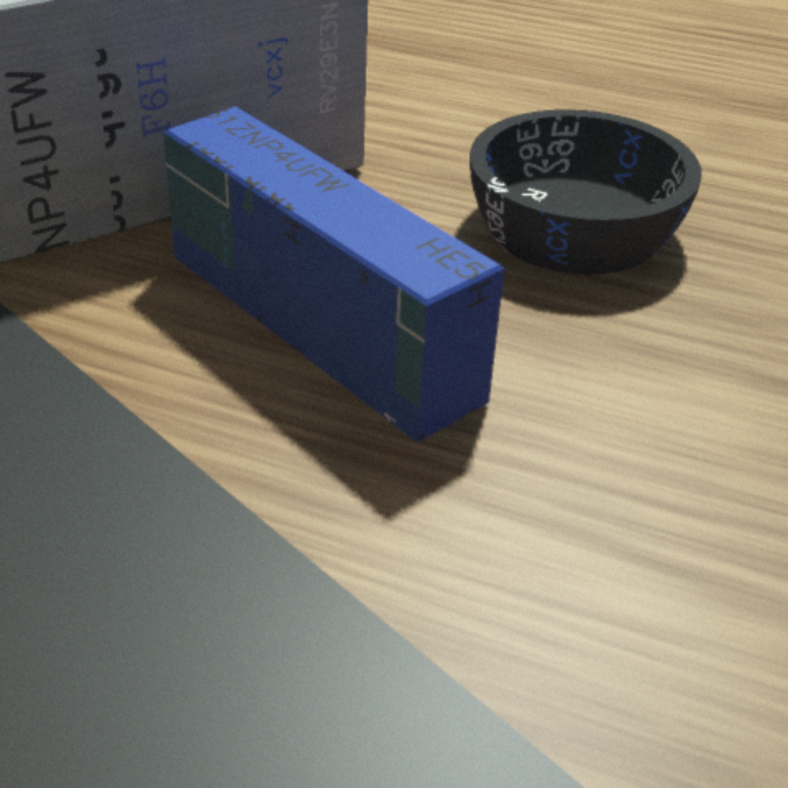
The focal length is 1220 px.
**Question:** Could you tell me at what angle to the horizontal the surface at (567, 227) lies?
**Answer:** 83°

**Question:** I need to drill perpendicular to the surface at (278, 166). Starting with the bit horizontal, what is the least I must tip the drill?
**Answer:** 90°

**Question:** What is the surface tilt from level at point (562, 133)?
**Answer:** 79°

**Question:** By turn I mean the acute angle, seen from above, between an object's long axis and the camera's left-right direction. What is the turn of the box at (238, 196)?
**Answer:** 49°

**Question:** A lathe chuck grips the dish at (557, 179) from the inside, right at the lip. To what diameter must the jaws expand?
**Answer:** 0.050 m

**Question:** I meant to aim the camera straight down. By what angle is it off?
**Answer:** 51°

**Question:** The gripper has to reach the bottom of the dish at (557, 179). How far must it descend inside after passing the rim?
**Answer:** 0.015 m

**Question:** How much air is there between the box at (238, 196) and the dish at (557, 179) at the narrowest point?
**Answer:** 0.040 m

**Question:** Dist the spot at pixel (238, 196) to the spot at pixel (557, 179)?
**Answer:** 0.102 m

